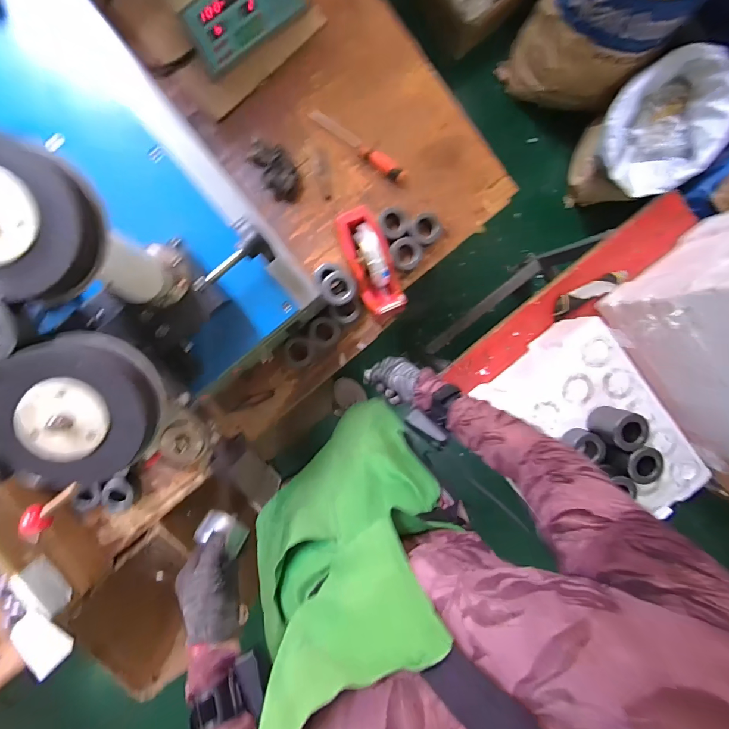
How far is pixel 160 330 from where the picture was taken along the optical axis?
0.469 metres

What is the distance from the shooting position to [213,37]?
1.971ft

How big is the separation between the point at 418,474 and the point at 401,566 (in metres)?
0.243

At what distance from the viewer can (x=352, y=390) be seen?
4.578ft

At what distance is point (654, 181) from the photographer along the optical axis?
113.6 cm

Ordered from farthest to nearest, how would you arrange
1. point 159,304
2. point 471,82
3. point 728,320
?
point 471,82 → point 728,320 → point 159,304

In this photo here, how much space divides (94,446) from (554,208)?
5.088 ft

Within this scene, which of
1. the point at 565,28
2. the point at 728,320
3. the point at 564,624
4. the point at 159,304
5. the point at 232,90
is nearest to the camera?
the point at 564,624

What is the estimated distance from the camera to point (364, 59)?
28.20 inches

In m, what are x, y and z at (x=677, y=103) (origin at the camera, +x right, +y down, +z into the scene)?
(0.949, -0.790, 1.112)

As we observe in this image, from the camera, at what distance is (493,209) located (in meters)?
0.719

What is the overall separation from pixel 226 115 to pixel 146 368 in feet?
1.955

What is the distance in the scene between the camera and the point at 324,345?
0.723 m

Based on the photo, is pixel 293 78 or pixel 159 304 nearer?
pixel 159 304

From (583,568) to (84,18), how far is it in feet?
2.547

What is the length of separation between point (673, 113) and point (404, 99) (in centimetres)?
98.8

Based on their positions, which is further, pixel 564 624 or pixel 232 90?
pixel 232 90

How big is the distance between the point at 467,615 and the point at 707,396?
2.093 ft

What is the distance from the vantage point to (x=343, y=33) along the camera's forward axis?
70.4cm

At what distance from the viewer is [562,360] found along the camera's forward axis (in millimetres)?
644

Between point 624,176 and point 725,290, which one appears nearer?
point 725,290

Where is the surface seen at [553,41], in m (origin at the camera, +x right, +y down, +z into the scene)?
(0.548, -0.935, 1.064)

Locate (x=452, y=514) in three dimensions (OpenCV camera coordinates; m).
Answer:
(0.118, 0.201, 0.492)
